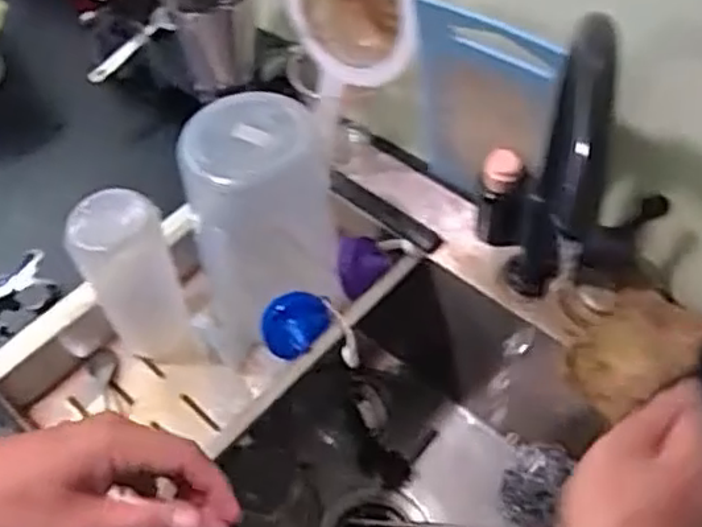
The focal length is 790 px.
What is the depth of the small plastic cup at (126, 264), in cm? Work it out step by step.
Endpoints: (102, 189), (159, 361)
Physical span ≈ 15.1 cm
Span in pixels = sqrt((159 - 102)^2 + (361 - 189)^2) = 181 px
Distance from the camera = focal length * physical span / span in pixels = 790 * 15.1 / 181 = 65.9 cm
